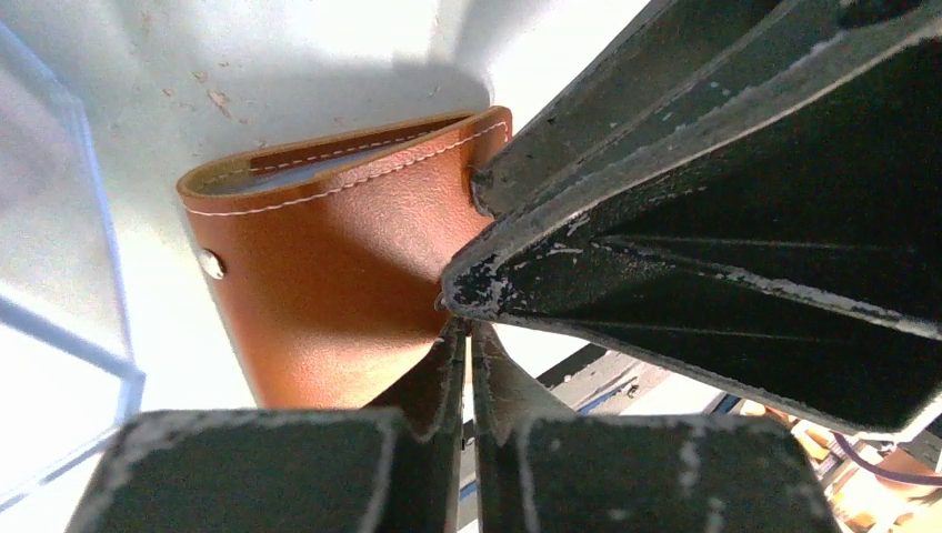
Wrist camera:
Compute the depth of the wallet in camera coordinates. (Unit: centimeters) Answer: 10.1 centimeters
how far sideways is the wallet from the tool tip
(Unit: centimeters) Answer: left: 2.8 centimeters
